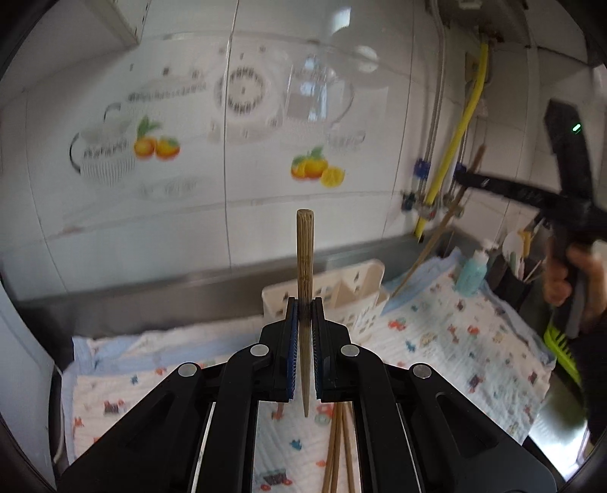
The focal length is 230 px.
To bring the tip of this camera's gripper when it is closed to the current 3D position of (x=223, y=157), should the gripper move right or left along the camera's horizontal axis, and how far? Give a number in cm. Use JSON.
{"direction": "left", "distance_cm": 11.1}

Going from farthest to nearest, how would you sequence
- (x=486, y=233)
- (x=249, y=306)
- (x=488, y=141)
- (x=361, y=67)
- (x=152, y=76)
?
(x=486, y=233), (x=488, y=141), (x=249, y=306), (x=361, y=67), (x=152, y=76)

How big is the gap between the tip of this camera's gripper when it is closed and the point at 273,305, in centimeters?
18.4

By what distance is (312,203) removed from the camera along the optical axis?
0.39 metres

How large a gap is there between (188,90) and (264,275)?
0.30 metres

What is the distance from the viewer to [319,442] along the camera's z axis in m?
0.23

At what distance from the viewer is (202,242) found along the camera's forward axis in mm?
333

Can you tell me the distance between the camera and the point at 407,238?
530 mm

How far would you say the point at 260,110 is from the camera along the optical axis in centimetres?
27.5

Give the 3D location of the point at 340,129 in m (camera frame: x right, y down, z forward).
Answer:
(0.054, -0.185, 0.339)

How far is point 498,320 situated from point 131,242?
80.1 cm

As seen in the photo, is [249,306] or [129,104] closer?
[129,104]

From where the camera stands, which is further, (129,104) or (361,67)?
(361,67)

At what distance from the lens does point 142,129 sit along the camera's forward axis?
0.21m

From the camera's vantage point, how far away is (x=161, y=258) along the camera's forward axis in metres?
0.31

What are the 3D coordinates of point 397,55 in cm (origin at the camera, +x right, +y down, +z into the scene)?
(16.7, -34.9, 29.8)

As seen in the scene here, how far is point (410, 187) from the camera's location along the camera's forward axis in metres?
0.47

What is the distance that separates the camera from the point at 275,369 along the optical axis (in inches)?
2.83

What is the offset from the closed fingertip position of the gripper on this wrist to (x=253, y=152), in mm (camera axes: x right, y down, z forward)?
(-72, -164, 172)

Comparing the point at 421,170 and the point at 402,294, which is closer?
the point at 421,170

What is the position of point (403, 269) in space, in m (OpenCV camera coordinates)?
(0.256, 0.063, 0.574)

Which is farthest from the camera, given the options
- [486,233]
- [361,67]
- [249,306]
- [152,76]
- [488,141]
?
[486,233]

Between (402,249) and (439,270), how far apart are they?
18.7cm

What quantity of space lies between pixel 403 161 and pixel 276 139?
0.889 feet

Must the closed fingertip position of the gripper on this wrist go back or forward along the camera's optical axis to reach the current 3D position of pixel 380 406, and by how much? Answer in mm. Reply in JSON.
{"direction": "back", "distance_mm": 81}

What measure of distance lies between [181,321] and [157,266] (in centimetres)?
10.4

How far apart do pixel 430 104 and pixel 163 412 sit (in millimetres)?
578
